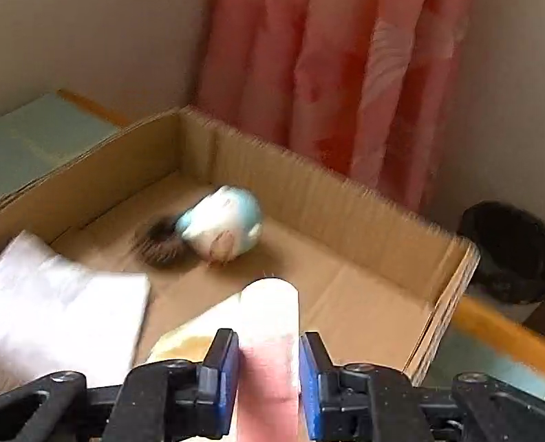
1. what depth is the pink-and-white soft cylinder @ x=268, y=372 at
139 mm
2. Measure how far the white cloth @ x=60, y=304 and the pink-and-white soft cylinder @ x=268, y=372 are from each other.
194 mm
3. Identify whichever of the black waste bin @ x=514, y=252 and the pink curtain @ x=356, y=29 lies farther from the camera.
the black waste bin
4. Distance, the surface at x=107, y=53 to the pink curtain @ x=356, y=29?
332 mm
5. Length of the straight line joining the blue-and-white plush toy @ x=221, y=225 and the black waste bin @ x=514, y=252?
915 mm
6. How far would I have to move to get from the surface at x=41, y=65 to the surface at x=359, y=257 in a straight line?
400 mm
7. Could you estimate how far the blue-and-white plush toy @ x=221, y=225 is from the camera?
332 mm
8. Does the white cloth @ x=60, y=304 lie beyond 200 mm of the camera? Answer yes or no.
yes
